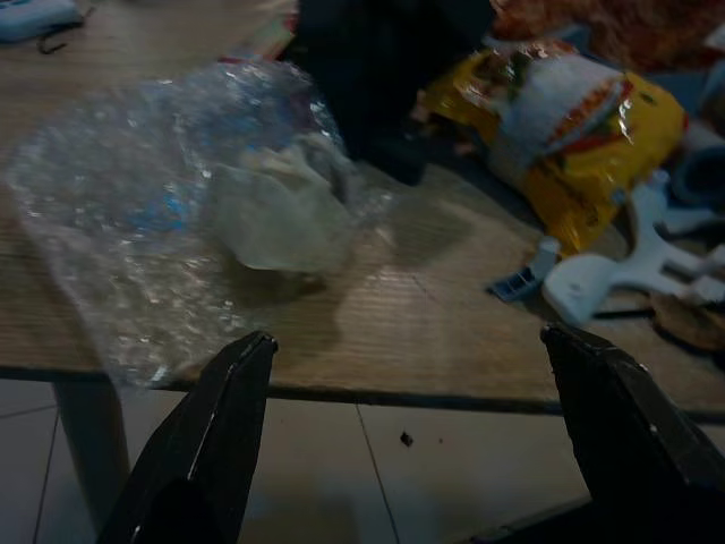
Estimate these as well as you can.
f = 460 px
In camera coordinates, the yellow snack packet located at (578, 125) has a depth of 189 mm.
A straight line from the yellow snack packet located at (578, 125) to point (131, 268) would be 177 mm long.
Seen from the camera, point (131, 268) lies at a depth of 159 mm.
